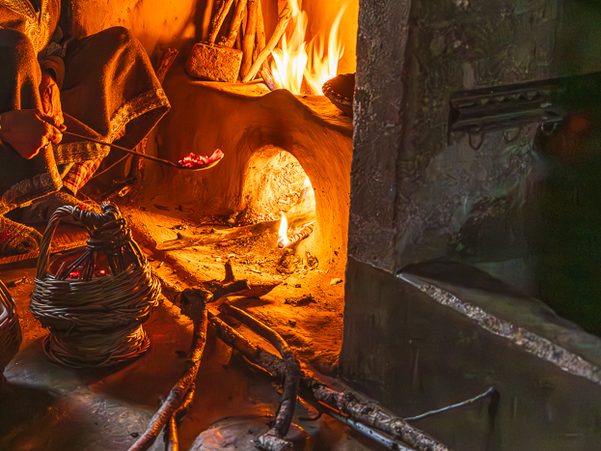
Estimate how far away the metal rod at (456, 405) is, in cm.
244.6
